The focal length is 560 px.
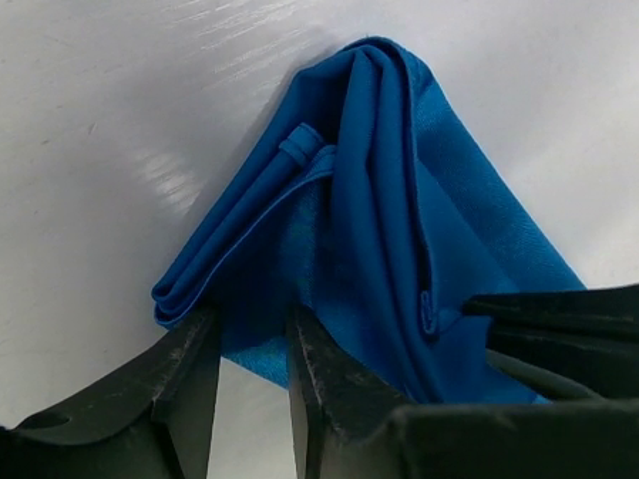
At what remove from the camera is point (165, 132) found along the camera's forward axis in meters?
0.13

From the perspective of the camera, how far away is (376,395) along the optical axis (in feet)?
0.28

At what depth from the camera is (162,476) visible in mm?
82

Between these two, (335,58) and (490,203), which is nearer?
(335,58)

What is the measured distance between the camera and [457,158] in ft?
0.53

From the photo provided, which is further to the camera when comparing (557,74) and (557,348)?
(557,74)

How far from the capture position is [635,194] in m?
0.24

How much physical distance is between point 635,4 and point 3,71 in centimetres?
20.1

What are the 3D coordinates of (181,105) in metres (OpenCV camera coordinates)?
(-0.033, -0.032, 0.131)

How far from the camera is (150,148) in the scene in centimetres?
13.0

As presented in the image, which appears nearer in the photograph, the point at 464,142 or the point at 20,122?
the point at 20,122

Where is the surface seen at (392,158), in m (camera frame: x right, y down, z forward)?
(0.017, -0.019, 0.136)

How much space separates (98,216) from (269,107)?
0.05 meters

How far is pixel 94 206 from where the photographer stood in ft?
0.42

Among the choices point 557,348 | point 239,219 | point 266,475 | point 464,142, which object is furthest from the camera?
point 266,475

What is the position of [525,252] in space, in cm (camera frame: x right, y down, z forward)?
(6.3, 0.4, 17.6)

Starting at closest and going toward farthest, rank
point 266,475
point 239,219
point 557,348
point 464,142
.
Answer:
point 557,348 → point 239,219 → point 464,142 → point 266,475

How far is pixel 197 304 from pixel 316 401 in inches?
2.56

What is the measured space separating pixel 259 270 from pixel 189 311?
0.068 ft

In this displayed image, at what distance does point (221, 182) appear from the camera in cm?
14.2

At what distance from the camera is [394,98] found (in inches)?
5.36

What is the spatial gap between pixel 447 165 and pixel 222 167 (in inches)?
2.48

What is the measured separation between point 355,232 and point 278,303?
0.094 feet
